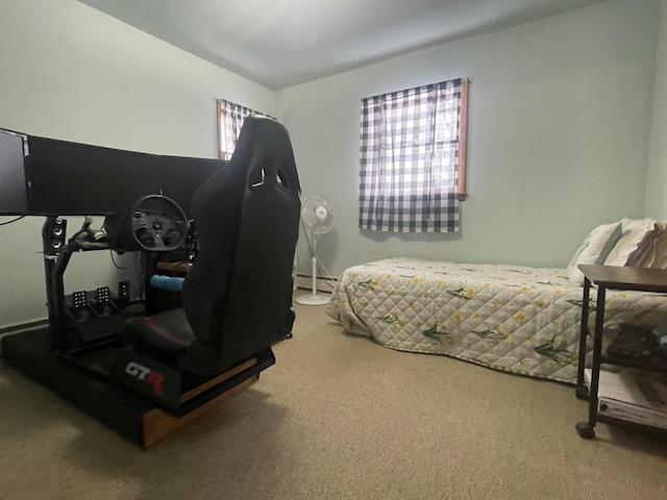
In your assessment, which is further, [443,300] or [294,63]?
[294,63]

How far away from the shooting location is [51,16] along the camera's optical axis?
2.30 meters

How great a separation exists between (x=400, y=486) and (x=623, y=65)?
3094 mm

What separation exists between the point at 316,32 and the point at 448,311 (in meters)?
2.50

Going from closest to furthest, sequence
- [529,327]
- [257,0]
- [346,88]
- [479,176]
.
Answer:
1. [529,327]
2. [257,0]
3. [479,176]
4. [346,88]

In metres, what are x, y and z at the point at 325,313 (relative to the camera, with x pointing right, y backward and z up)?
(-0.07, -3.02, -0.58)

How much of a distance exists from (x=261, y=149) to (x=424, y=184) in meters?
2.38

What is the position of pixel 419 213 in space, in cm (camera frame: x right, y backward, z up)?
(83, -315, 36)

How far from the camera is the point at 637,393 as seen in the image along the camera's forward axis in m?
1.38

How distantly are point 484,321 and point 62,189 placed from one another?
2.70 meters

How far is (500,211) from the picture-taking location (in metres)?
2.86

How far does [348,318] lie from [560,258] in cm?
177

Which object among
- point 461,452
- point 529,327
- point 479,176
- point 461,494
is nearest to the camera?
point 461,494

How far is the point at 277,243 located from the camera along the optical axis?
45.1 inches

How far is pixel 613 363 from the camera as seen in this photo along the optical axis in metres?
1.52

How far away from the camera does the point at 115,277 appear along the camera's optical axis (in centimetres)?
279

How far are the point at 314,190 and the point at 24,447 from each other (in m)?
3.16

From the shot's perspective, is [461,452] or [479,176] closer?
[461,452]

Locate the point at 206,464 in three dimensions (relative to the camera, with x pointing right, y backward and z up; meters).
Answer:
(-0.47, -1.21, -0.79)

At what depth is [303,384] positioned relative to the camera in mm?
1798

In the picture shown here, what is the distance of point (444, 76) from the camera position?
301 cm

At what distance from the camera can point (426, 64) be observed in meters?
3.10
